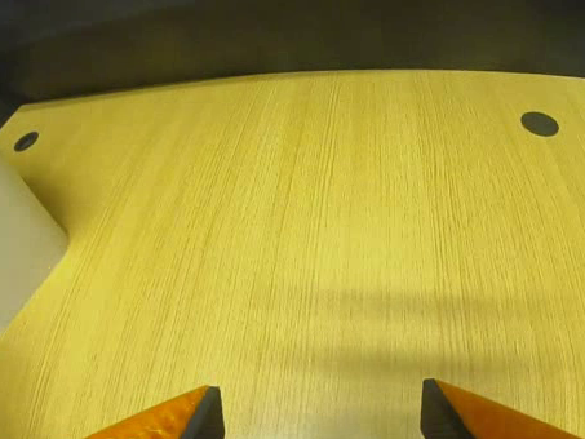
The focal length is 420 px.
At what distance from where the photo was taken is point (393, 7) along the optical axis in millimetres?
456

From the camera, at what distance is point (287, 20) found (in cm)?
49.5

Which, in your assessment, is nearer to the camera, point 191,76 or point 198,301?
point 198,301

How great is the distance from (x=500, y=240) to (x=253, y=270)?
0.26 meters

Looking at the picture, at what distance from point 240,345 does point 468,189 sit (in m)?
0.30

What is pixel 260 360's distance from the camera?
0.35 m

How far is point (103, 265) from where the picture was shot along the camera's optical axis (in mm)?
440

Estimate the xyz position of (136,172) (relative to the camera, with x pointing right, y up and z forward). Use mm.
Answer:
(-212, 70, 522)

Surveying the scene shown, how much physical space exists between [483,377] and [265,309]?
21.4cm

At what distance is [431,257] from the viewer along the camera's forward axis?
15.19 inches

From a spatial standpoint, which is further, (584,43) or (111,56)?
(111,56)

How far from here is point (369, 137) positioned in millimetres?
495

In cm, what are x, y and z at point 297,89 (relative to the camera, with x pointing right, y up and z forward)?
(0.6, 21.6, 57.4)

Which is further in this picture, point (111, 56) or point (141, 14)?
point (111, 56)

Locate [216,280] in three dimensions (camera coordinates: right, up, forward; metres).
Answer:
(-0.078, -0.071, 0.408)

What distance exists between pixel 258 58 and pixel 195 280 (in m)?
0.38

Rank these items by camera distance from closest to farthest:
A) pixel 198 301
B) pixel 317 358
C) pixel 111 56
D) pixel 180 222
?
pixel 317 358 < pixel 198 301 < pixel 180 222 < pixel 111 56

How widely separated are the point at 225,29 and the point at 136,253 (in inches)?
14.30

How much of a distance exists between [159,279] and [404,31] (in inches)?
18.63

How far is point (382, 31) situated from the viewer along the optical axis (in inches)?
19.57

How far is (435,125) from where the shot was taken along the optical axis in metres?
0.49

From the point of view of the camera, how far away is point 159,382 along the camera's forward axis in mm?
349

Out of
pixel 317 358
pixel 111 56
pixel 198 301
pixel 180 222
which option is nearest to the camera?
pixel 317 358
